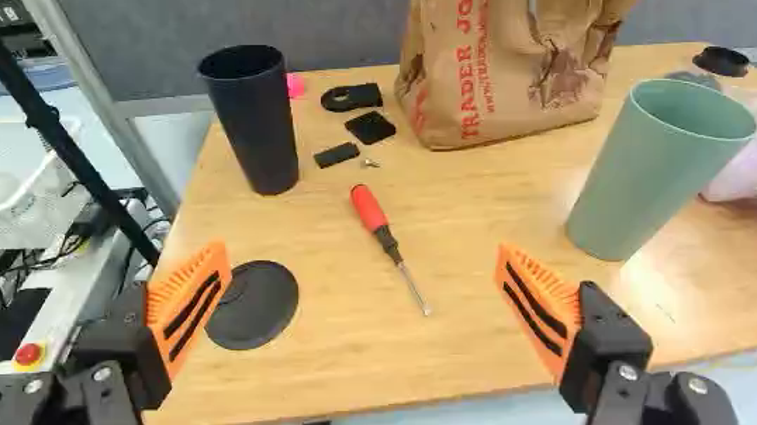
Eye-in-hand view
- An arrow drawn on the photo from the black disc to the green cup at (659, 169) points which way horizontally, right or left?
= right
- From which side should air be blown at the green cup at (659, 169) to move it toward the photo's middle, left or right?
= right
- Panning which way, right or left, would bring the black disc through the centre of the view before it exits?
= left
